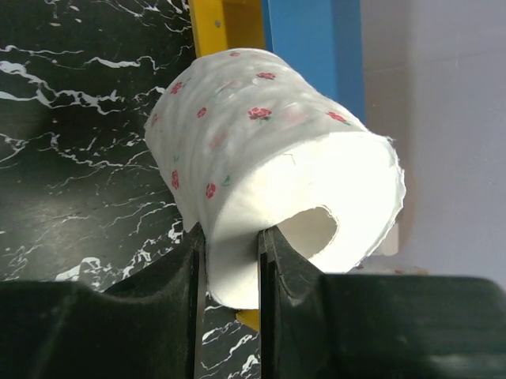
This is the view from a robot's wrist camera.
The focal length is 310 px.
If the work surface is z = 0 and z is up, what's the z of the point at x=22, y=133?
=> 0 mm.
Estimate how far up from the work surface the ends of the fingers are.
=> 269 mm.
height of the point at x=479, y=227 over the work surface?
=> 272 mm.
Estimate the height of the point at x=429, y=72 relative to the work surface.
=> 191 mm.
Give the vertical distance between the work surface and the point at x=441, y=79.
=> 209 mm.
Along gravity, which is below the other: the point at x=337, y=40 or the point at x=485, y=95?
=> The point at x=337, y=40.
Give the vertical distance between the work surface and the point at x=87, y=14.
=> 0 mm.
